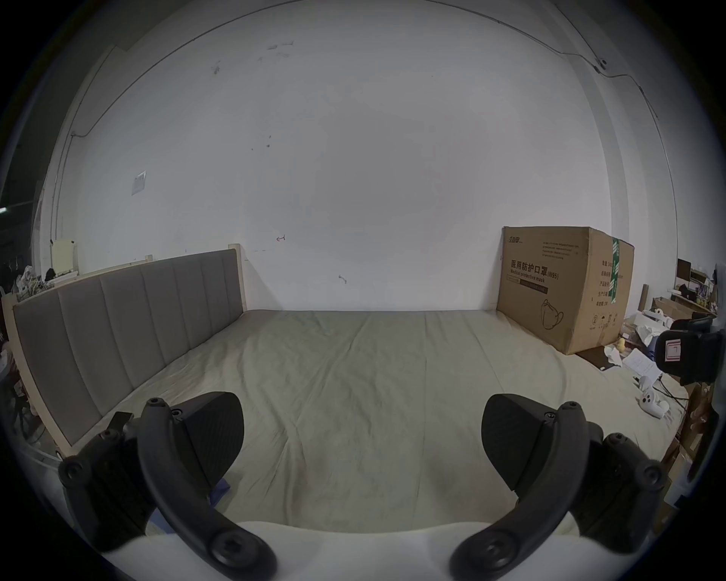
which of the spot at pixel <230, 219> and the spot at pixel <273, 372> does the camera see from farther away
Answer in a sentence. Answer: The spot at pixel <230, 219> is more distant.
i need the depth for the spot at pixel <270, 275>
[mm] Tell me briefly. Answer: Approximately 1129 millimetres.
Is the gap between the camera and the spot at pixel <290, 349> smaller than 2000 millimetres? Answer: Yes
Guess how far the spot at pixel <304, 111> is from the lens. [mm] Answer in a sentence. Answer: The spot at pixel <304, 111> sits about 899 millimetres away.
Looking at this photo, what's the depth of the spot at pixel <371, 199>? [mm] Answer in a sentence. Answer: The depth is 1034 millimetres.
Say the depth of the spot at pixel <406, 225>. [mm] Answer in a sentence. Answer: The depth is 1067 millimetres.
